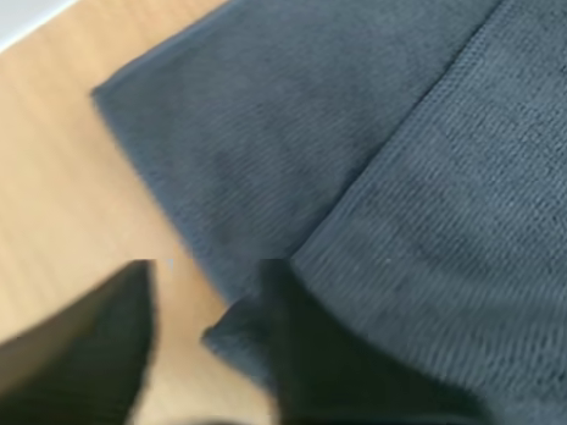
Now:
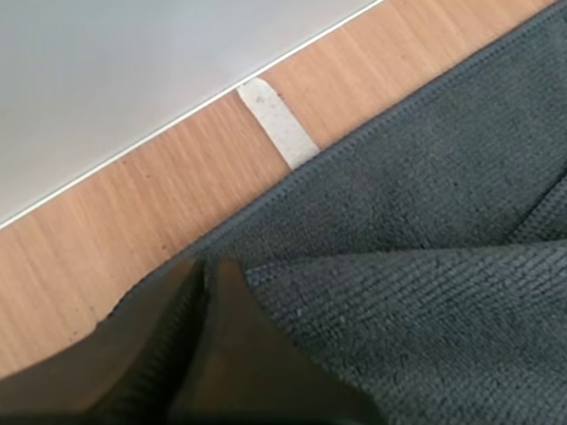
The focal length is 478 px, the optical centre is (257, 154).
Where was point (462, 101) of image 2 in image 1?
out of view
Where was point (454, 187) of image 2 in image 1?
out of view
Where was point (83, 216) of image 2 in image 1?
[80, 30]
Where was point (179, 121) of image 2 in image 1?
out of view
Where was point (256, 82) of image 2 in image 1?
out of view
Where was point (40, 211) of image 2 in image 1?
[44, 28]
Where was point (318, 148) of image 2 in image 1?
out of view
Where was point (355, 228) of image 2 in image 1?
[312, 23]
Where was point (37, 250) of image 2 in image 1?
[44, 59]
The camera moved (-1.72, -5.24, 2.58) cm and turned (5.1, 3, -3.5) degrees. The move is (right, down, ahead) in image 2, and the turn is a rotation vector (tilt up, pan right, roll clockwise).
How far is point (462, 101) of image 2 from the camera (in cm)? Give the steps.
Same point in image 1: out of view, so can't triangulate
Estimated depth ≈ 15.8 cm
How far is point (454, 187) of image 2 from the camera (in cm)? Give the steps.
Same point in image 1: out of view, so can't triangulate
Estimated depth ≈ 15.0 cm
